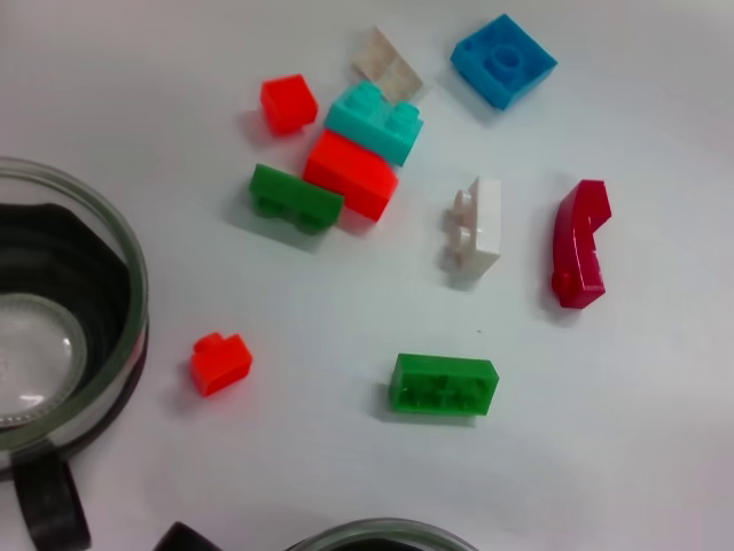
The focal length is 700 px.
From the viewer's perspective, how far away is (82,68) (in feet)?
0.813

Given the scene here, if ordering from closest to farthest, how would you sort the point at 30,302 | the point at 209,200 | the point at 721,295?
1. the point at 30,302
2. the point at 209,200
3. the point at 721,295

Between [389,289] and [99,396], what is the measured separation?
11.0 centimetres

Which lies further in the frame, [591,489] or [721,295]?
[721,295]

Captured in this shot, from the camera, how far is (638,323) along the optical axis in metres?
0.259

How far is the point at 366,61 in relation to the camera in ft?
0.899

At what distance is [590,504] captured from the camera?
0.226 metres

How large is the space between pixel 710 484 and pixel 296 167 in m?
0.180

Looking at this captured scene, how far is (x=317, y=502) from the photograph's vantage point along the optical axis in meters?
0.207

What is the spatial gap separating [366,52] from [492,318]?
0.380 feet

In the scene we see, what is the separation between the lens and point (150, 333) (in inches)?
8.47

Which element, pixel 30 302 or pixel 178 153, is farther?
pixel 178 153

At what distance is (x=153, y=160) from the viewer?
0.239m

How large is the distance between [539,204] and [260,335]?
0.122m

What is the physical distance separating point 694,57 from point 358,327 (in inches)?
8.62

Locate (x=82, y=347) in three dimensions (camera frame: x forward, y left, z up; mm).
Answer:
(207, 81, -20)

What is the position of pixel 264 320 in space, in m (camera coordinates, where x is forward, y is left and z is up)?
(0.225, 0.031, -0.013)

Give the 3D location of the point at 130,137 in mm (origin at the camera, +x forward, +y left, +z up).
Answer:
(241, 78, 49)

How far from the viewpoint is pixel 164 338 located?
216 millimetres

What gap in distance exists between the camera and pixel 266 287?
230 millimetres

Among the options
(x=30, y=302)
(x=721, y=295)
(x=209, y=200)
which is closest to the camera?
(x=30, y=302)

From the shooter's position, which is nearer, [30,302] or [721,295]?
[30,302]

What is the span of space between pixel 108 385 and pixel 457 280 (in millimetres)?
130
